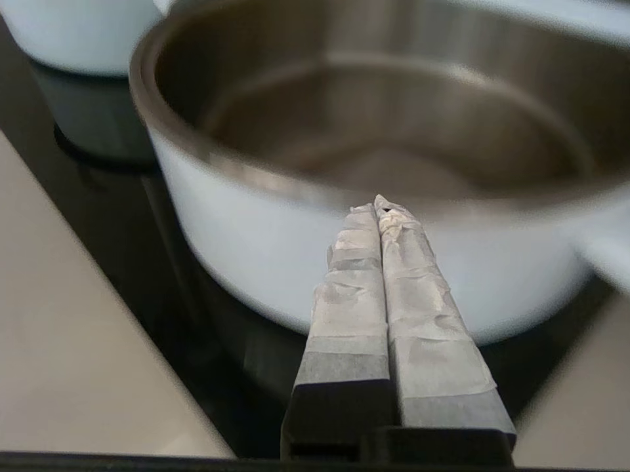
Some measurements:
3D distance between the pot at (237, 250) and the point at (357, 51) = 25.3 cm
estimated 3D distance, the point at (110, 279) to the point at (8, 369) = 6.9 cm
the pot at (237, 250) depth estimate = 21.3 cm
